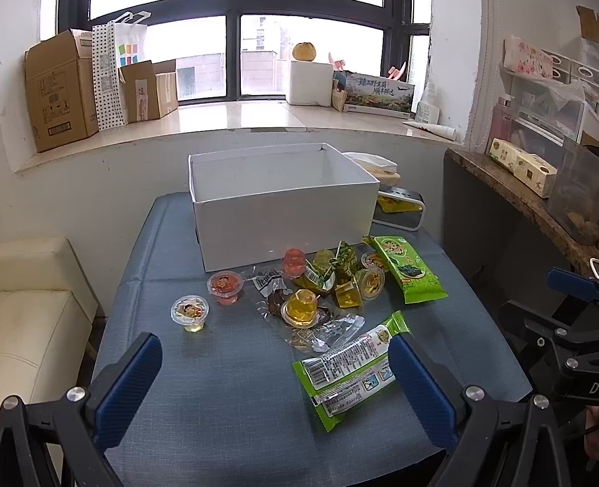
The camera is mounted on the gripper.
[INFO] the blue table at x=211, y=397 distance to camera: 9.7 inches
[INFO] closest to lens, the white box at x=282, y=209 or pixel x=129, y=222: the white box at x=282, y=209
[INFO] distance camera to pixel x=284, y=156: 21.6 inches
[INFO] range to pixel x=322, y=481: 7.3 inches
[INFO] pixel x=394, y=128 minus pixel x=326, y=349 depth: 18.5 inches
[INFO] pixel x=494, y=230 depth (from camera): 41.3 inches
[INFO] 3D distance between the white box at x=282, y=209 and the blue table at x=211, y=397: 10.2 inches
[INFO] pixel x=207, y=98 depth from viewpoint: 39.9 inches
